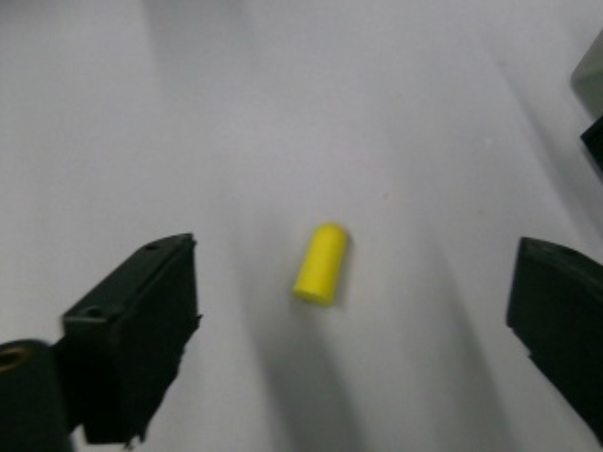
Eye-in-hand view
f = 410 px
Which lies at a shorter distance from the camera: the spot at <294, 296> or the spot at <221, 127>? Answer: The spot at <294, 296>
nearer the camera? the spot at <426, 264> or the spot at <306, 123> Answer: The spot at <426, 264>
9.1 centimetres — is the spot at <462, 46> closer than that to the camera? (yes/no) Answer: No
Measure the spot at <132, 55> to the spot at <294, 296>, straight line. I need it in cm. Write numbers in words. Answer: Twelve centimetres
Need depth of the spot at <142, 66> from the camera. I need it in cm. Write numbers in words. Answer: Seventeen centimetres
The spot at <306, 123> and the spot at <142, 66>: distance? I need it in cm. Write numbers in words. Answer: Eight centimetres
For this image, determine the depth of the spot at <132, 55>. I need it in cm. Write numbers in words. Answer: Seventeen centimetres
